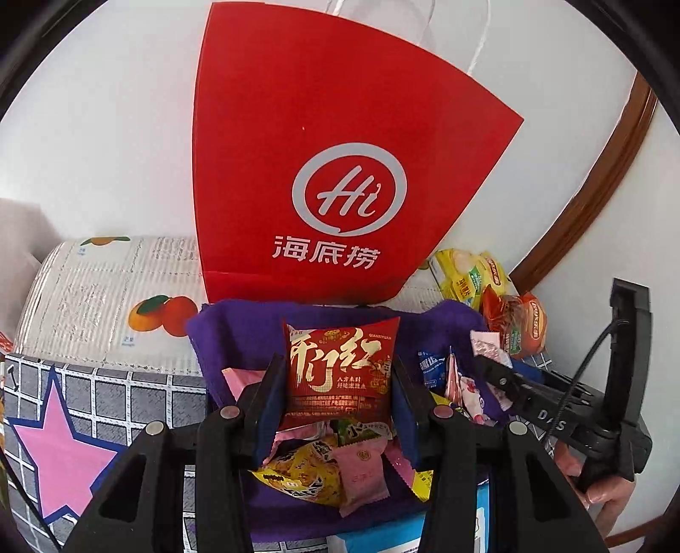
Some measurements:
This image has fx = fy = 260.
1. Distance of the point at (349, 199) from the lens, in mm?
Roughly 181 mm.
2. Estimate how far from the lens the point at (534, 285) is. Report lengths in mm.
547 mm.
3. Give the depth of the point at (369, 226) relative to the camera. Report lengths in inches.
About 8.1 in.
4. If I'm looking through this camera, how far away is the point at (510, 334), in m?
Estimated at 0.315 m.
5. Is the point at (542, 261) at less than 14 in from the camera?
no
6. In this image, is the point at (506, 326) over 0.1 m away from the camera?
yes
